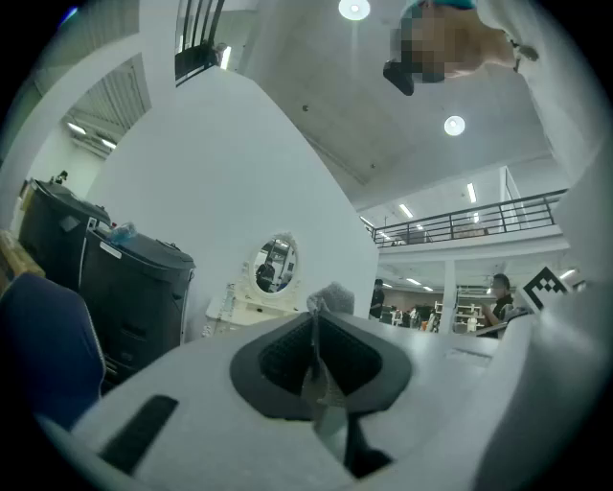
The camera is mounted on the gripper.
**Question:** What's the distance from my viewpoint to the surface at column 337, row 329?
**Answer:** 84 mm.

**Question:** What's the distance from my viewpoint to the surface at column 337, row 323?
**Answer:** 87 mm.

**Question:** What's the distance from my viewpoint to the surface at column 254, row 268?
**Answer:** 1374 mm.

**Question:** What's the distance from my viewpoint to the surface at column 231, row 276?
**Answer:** 1227 mm.

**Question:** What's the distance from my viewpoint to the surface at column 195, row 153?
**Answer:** 1113 mm.

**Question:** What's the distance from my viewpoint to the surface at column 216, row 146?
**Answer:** 1231 mm.

